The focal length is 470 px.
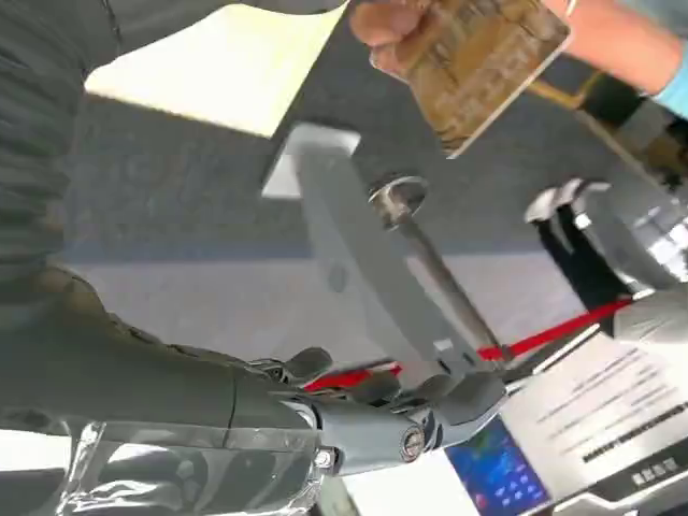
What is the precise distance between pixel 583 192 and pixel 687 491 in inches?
181.60

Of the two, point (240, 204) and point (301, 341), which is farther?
point (301, 341)

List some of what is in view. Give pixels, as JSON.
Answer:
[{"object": "card", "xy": [484, 53]}]

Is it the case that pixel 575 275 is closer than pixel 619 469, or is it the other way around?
pixel 575 275

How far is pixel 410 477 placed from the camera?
318.6 centimetres

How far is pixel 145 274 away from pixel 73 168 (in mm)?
584

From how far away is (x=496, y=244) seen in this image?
10.112ft

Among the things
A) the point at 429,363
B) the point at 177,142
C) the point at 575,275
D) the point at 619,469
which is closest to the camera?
the point at 429,363

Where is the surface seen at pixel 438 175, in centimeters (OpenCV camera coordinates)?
(44.2, -38.4, 215.1)

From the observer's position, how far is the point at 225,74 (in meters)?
0.49

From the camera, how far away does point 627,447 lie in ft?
18.60

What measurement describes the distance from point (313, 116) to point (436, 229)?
1206mm

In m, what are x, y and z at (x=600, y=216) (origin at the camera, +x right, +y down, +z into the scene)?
(1.701, -0.276, 2.951)

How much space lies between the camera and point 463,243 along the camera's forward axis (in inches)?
112.51

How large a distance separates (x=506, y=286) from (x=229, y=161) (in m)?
2.95

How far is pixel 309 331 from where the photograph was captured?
113.19 inches

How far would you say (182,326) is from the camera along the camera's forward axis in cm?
224.9

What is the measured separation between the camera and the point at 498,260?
3331mm
